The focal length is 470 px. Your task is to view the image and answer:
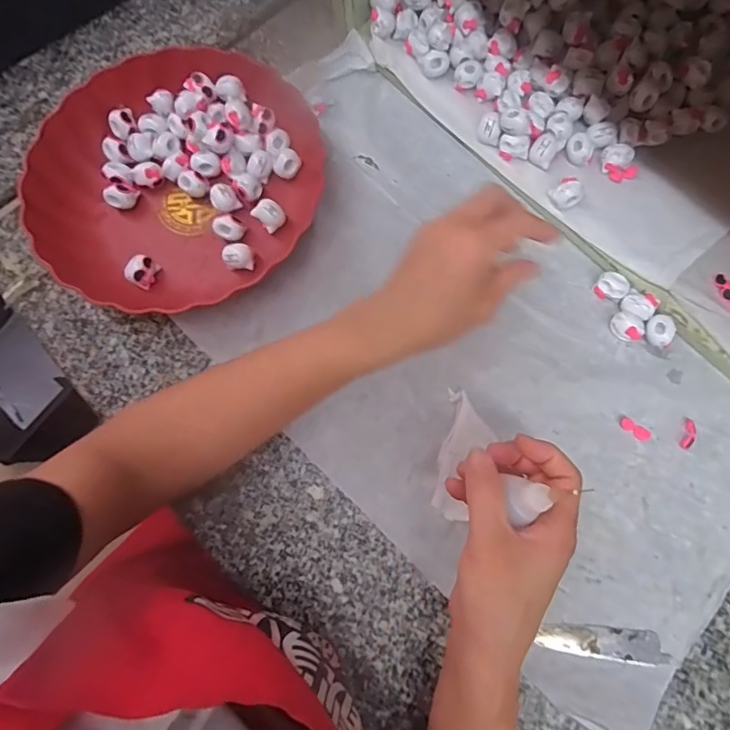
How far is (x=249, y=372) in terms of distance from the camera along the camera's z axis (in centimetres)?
31.5

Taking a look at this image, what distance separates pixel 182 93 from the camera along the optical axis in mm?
429

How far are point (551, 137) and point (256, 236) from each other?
27.1cm

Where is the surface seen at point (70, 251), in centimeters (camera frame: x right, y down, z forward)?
(-24.5, -9.8, 41.5)

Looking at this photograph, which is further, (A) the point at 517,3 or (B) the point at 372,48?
(B) the point at 372,48

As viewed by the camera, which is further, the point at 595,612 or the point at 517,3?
the point at 517,3

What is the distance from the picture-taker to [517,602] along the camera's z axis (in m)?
0.248

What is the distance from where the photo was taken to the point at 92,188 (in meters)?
0.436

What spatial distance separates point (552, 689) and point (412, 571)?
124mm

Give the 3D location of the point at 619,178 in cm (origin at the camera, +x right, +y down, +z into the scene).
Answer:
(22.4, -16.4, 38.8)

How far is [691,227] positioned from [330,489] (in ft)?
1.205

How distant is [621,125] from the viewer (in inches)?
15.16

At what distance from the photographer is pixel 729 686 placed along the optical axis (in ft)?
1.077

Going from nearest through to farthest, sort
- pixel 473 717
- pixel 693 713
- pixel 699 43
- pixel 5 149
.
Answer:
pixel 473 717, pixel 693 713, pixel 699 43, pixel 5 149

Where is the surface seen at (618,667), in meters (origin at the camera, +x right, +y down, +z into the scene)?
(0.183, 0.214, 0.335)

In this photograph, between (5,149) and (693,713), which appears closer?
(693,713)

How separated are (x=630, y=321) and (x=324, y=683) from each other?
33.0cm

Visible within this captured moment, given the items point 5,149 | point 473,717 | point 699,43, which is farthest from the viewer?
point 5,149

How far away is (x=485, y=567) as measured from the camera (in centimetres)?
25.4

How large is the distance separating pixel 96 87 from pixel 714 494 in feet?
2.042

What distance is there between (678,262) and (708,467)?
166 millimetres

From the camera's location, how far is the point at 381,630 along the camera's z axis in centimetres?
35.8

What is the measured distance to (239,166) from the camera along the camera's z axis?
16.72 inches
